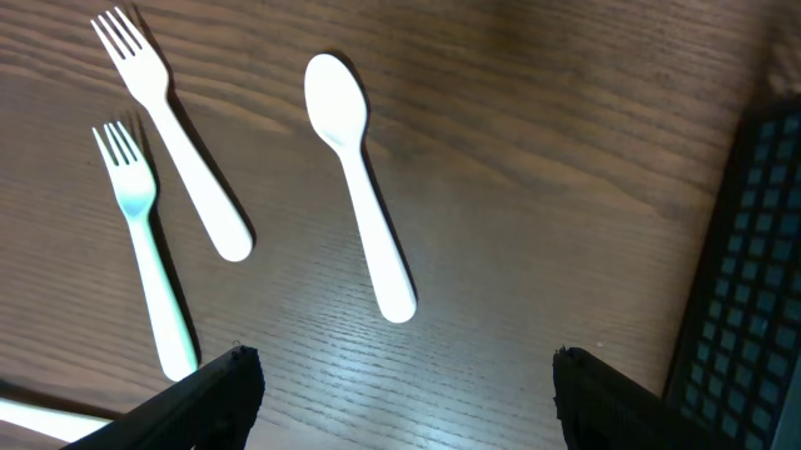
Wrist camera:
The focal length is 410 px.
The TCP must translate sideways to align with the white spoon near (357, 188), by 2.7cm left.
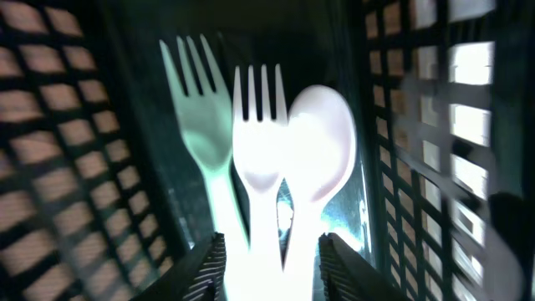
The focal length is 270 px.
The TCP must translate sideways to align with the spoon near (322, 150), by 2.3cm right.
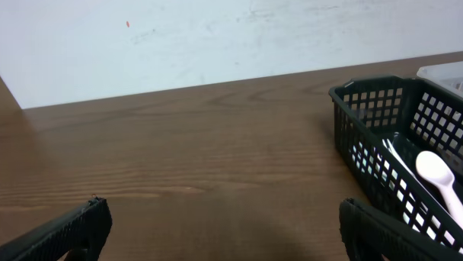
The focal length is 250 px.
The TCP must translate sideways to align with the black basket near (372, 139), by 14.3cm right.
